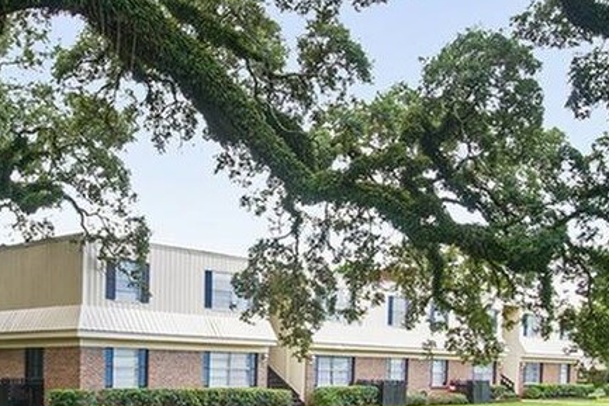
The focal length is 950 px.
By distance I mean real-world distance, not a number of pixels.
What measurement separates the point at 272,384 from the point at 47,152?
14.4 meters

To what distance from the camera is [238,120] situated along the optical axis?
14.0 metres

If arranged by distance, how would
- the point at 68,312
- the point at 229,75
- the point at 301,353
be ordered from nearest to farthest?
the point at 229,75 → the point at 301,353 → the point at 68,312

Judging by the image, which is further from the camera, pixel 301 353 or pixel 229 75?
pixel 301 353

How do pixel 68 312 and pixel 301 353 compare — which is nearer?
pixel 301 353

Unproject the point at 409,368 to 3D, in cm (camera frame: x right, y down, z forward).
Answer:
(383, 611, 3591)

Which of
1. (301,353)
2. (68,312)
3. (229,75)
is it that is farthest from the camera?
(68,312)

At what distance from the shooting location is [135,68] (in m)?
13.8

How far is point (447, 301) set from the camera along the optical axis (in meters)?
17.5

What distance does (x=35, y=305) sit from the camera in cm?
2429

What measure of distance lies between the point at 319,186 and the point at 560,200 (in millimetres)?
3579

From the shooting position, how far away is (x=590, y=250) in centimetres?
1427

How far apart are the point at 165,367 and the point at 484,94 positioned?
14.1 meters

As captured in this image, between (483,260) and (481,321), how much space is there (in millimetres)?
3020

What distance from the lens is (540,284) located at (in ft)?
50.2

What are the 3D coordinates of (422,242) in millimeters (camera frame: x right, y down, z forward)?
(1760, 584, 14616)

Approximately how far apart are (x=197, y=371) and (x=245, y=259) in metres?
3.68

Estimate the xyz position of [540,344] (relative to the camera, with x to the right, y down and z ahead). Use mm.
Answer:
(10432, 6289, 43719)

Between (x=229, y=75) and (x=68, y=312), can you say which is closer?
(x=229, y=75)

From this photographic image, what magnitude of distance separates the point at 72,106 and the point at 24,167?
2677 millimetres

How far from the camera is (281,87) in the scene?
598 inches

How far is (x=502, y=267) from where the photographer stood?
1559cm

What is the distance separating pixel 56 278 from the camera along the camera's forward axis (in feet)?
78.3
